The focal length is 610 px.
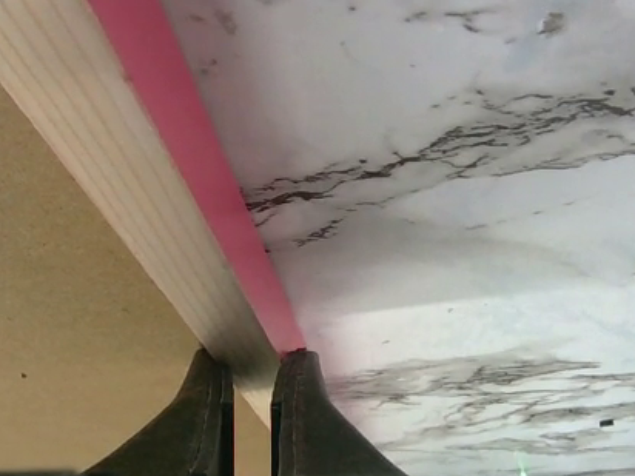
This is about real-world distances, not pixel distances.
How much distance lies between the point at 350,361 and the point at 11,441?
12.8cm

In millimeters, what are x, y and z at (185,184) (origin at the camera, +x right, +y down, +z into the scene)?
(-21, -8, 94)

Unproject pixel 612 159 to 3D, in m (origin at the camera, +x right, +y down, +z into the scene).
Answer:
(0.054, -0.014, 0.115)

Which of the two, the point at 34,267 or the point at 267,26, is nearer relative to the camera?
the point at 267,26

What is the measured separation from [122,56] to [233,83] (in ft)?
0.07

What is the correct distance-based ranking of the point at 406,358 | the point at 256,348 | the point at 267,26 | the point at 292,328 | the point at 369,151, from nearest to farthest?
the point at 267,26 → the point at 369,151 → the point at 256,348 → the point at 292,328 → the point at 406,358

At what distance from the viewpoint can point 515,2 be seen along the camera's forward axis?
8.6 centimetres

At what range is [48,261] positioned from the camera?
12.7 cm

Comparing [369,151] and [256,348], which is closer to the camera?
[369,151]

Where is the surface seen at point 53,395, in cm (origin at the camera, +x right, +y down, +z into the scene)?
(-8.1, 4.8, 17.9)

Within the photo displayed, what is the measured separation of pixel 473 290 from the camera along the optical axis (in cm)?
15.3

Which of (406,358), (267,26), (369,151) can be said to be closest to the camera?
(267,26)

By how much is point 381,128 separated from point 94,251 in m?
0.07

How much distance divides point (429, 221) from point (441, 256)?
0.049 ft

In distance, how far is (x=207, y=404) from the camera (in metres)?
0.10

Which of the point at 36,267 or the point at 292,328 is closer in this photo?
the point at 36,267

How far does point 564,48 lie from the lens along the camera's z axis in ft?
0.31

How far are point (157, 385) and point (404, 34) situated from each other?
0.12 m

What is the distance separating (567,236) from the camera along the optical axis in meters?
0.14

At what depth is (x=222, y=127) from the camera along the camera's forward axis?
0.336 feet

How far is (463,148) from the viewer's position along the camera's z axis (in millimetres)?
110

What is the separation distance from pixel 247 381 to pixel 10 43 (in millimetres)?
92

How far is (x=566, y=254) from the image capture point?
0.462 ft
